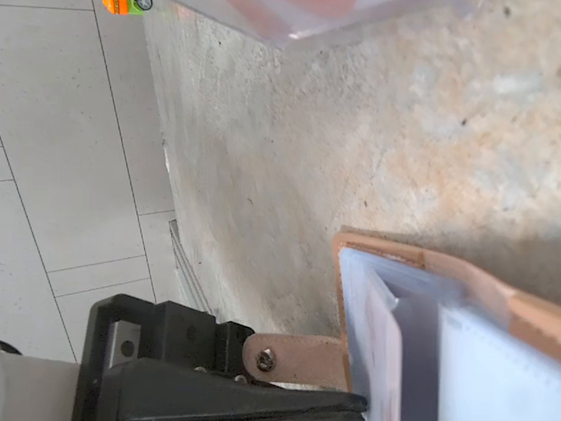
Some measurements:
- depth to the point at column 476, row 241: 9.1 cm
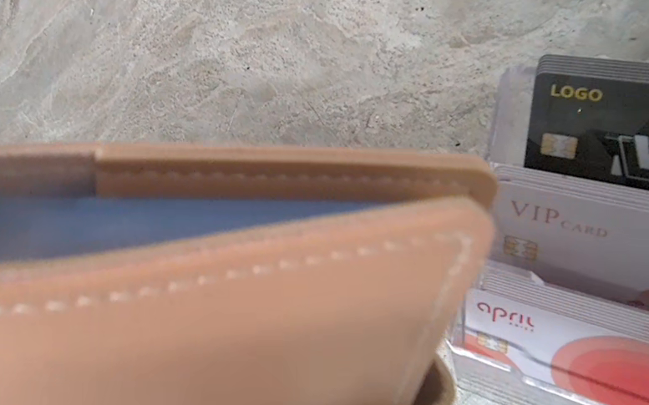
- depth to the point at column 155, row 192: 7.3 cm
